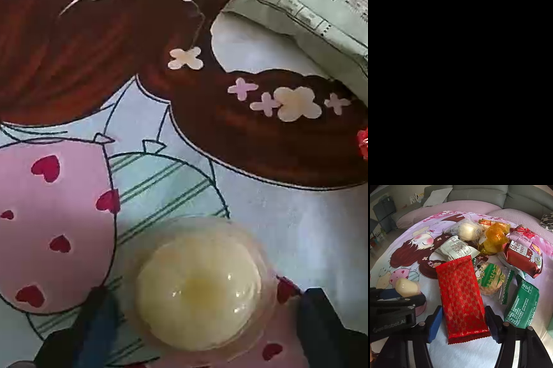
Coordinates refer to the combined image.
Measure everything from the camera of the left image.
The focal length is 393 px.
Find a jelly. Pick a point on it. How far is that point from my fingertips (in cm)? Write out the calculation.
Where the fingertips would meet: pixel (203, 299), depth ≈ 13.1 cm
Jelly: pixel (199, 291), depth ≈ 9.4 cm
Forward = object depth − fingertip depth = 9.4 − 13.1 = -3.7 cm
Right of the fingertips ≈ -0.1 cm
Down from the fingertips ≈ -1.2 cm
Distance = √(forward² + right² + down²) = √((-3.7)² + (-0.1)² + (-1.2)²) = 3.9 cm
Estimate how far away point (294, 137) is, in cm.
13.4
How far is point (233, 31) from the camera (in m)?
0.146
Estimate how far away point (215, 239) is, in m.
0.101
